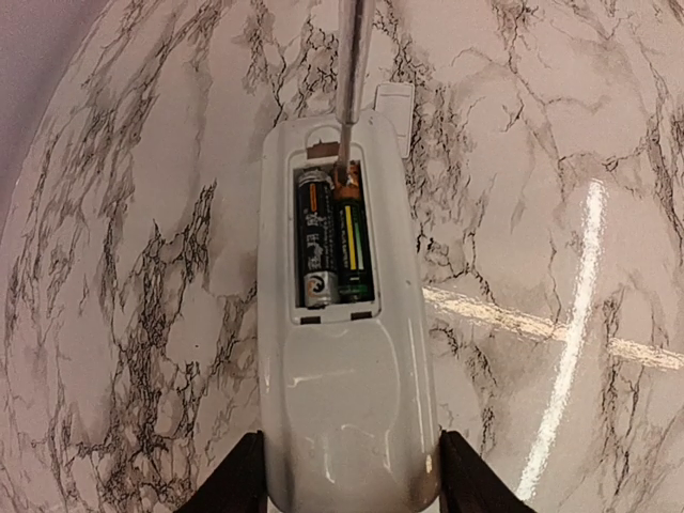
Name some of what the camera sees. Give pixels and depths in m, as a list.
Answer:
- white remote control (347, 418): 0.085 m
- plate (394, 107): 0.212 m

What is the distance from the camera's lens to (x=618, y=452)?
0.507 feet

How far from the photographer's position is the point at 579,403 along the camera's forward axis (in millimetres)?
166

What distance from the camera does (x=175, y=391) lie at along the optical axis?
8.52 inches

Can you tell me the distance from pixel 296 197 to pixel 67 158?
13.04 inches

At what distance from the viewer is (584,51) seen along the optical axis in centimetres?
19.3

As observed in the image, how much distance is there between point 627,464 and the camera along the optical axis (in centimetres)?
15.1

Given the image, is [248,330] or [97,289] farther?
[97,289]

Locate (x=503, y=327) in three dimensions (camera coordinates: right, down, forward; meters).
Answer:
(0.085, 0.035, 0.183)

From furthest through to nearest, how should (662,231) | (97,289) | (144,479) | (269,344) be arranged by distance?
(97,289) > (144,479) > (662,231) > (269,344)

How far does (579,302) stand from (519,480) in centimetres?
10.8

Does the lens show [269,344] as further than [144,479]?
No

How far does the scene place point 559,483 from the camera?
0.160 metres

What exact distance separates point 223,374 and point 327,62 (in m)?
0.223

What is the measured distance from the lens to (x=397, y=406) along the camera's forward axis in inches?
3.34

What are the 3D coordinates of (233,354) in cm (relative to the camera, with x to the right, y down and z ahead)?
(-7.1, 5.6, 21.2)

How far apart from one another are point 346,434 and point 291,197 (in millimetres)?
69

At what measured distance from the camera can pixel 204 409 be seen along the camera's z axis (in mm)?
211
